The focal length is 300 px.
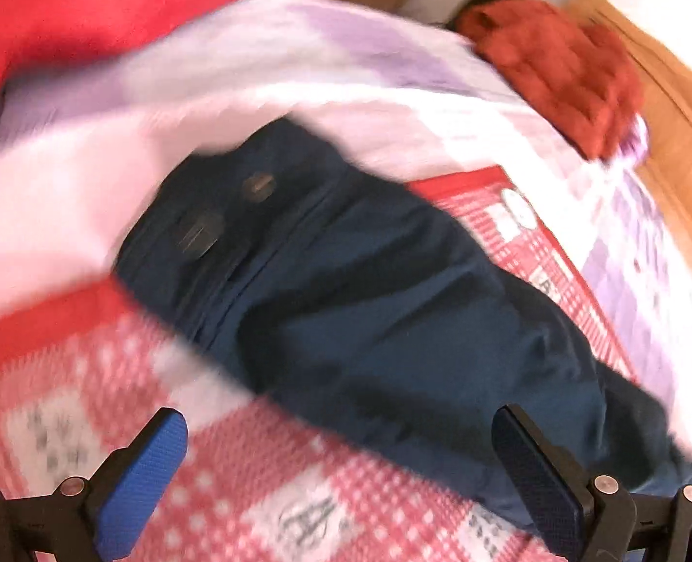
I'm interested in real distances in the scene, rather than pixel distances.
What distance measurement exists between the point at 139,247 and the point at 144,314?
0.032m

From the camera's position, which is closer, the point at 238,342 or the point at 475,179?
the point at 238,342

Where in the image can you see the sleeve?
(390, 320)

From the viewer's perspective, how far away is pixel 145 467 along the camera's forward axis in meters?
0.061

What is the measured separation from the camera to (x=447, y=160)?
26.2 centimetres

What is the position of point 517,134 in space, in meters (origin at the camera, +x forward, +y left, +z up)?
(0.387, -0.259, 0.223)

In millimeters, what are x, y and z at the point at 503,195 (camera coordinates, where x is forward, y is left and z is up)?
(274, -155, 85)

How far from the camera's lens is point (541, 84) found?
563 millimetres

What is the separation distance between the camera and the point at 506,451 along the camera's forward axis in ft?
0.263

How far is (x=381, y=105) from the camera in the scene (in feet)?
0.856

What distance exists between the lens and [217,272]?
0.419ft

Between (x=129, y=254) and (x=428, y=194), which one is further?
(x=428, y=194)

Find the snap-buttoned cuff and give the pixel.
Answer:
(215,222)

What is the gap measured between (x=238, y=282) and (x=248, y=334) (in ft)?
0.072

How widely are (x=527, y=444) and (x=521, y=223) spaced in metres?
0.254

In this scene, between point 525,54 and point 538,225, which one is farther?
point 525,54

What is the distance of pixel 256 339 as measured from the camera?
0.408 feet

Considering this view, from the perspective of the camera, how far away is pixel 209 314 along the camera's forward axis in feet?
0.399

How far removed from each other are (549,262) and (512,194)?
7.9 cm
